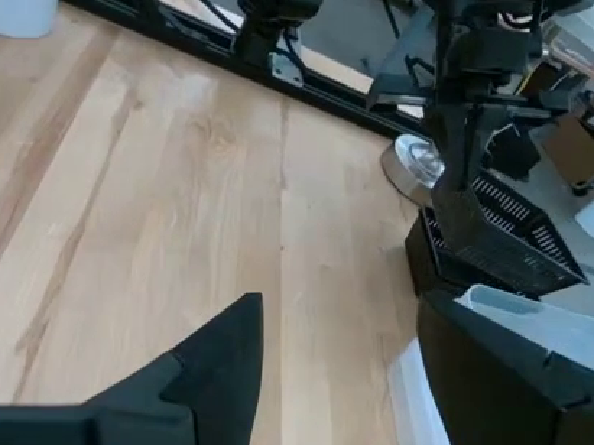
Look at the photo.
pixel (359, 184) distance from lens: 63.4 cm
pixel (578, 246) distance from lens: 282.9 cm
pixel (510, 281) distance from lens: 45.1 cm
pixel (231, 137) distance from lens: 57.1 cm
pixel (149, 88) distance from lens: 56.0 cm
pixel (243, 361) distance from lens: 8.0 cm
